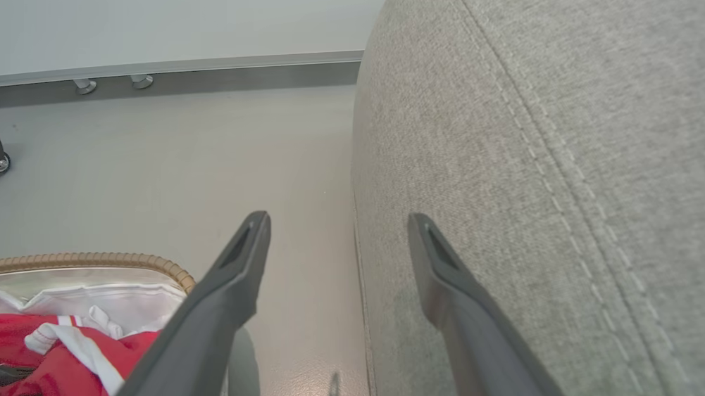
Q1. What distance separates the spot at (184, 343) from the grey strip at (227, 64)? [mm] Reply in plain English.
A1. About 575mm.

Q2. Looking at this photo, what's the depth of the spot at (687, 264)? [mm] Reply in plain English.
A2. 82mm, roughly.

Q3. Distance of the spot at (687, 264) relative to the spot at (135, 244)? [mm] Reply in plain English.
A3. I get 506mm.

Q4. Need depth of the spot at (536, 319) from the camera. [mm] Reply in plain English.
A4. Roughly 96mm from the viewpoint.

Q5. For this image, determine the depth of the grey strip at (227, 64). [mm] Reply in plain English.
A5. Roughly 551mm from the viewpoint.

Q6. What distance is the spot at (184, 343) from the camera at? [mm] Reply in plain English.
A6. I'd say 63mm.

